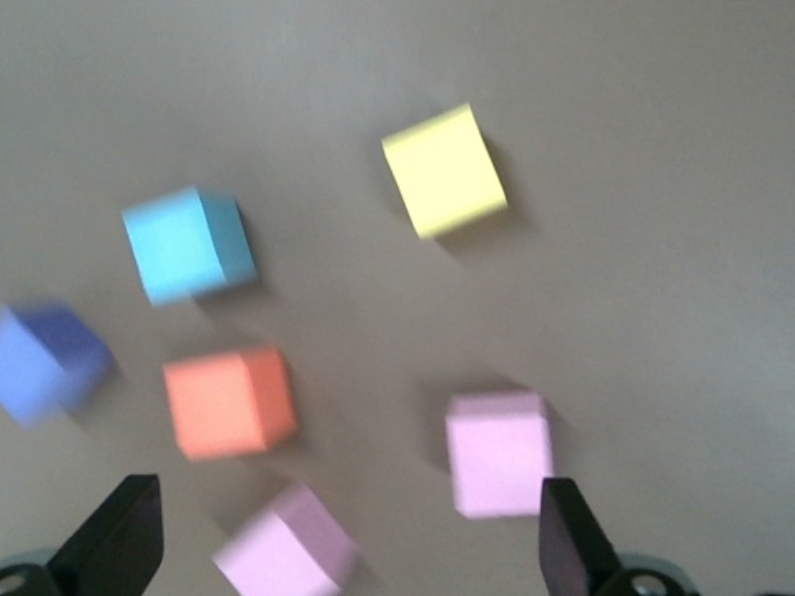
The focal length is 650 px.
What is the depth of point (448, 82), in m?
0.46
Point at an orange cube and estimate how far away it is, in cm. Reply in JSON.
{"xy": [228, 400], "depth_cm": 44.3}
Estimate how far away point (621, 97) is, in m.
0.44
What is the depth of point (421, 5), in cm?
46.4
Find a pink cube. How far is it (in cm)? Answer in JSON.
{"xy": [286, 560], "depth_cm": 44.2}
